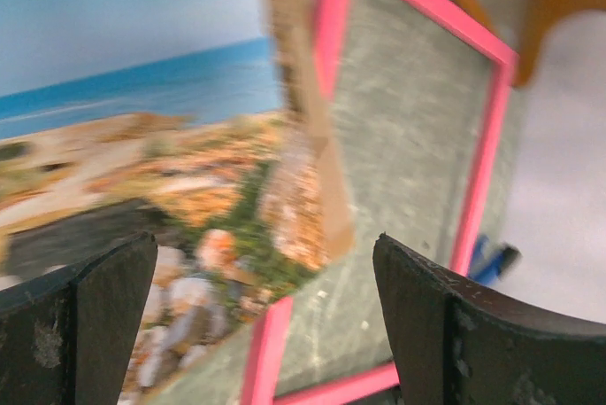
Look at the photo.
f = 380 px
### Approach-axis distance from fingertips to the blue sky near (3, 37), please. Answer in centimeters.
About 9 centimeters.

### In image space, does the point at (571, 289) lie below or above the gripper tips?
Below.

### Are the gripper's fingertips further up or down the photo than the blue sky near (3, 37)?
Down.

